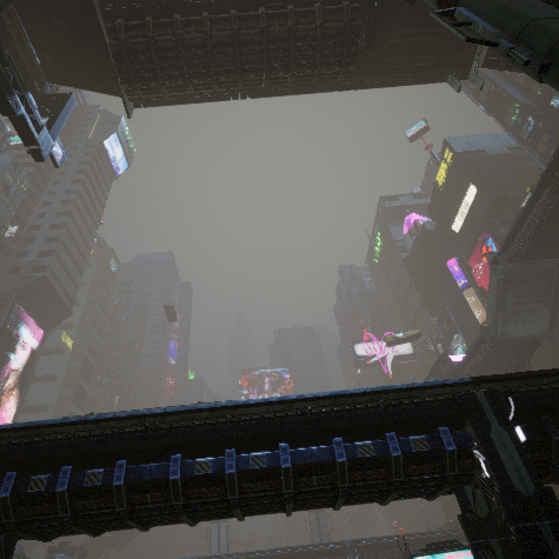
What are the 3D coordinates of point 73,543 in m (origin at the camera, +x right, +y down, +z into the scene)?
(-39.40, 50.27, 70.65)

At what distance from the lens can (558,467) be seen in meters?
9.78

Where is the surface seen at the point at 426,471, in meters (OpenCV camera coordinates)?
(3.57, 4.68, 9.38)

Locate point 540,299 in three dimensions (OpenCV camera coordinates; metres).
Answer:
(21.03, 1.61, 31.34)

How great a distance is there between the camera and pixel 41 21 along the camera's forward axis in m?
18.7

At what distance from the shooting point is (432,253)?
209 ft

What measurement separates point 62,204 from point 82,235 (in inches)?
235

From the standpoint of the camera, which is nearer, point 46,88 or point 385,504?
point 385,504

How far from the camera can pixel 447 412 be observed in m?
9.77

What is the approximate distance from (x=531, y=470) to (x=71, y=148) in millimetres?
84557

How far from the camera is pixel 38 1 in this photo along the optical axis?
1795cm

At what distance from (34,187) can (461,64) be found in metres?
63.9

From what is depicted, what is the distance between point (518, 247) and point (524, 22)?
24990mm

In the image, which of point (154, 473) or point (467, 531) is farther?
point (467, 531)

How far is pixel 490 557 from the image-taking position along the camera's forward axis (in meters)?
9.93

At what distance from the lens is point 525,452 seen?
9.34m

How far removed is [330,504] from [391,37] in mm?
20797

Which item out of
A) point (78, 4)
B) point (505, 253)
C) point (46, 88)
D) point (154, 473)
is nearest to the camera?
point (154, 473)

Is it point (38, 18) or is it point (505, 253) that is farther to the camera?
point (505, 253)

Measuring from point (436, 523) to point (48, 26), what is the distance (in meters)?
98.3

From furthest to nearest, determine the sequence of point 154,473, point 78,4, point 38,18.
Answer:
point 38,18
point 78,4
point 154,473

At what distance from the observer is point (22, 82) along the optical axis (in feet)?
52.3

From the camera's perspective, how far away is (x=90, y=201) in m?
67.4
